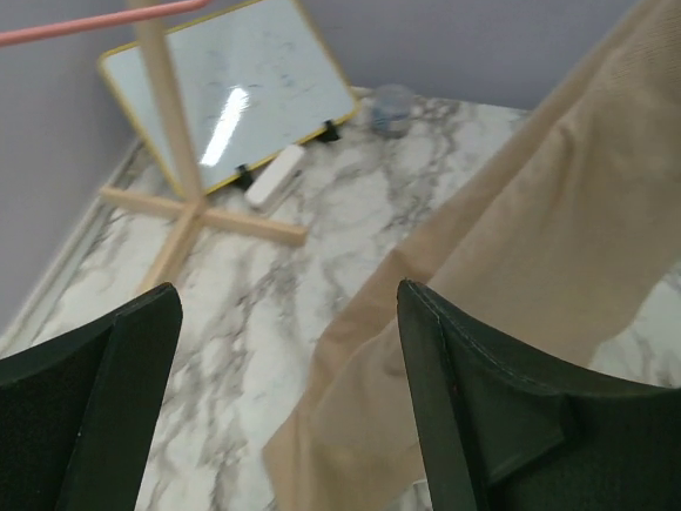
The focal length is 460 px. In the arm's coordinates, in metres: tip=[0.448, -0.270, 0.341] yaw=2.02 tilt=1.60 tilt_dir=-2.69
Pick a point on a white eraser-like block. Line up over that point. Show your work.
White eraser-like block: pixel (283, 169)
Going straight down, the gripper lands at: (302, 504)
Gap right in the image ≈ -0.024 m
Gap up in the image ≈ 0.357 m
Image right, in the arm's axes = (cos(yaw), sin(yaw)) = (cos(2.02), sin(2.02)) = (-0.434, 0.901)
Image up, in the arm's axes = (-sin(yaw), cos(yaw)) = (-0.901, -0.434)
Move = gap right × image right + gap up × image up = -0.024 × (-0.434, 0.901) + 0.357 × (-0.901, -0.434) = (-0.311, -0.177) m
New position = tip + move = (0.448, -0.270) + (-0.311, -0.177) = (0.137, -0.447) m
Length of the move = √((-0.311)² + (-0.177)²) = 0.358 m
Lined up to begin with (within 0.02 m)? 0.358 ≥ 0.02, so no
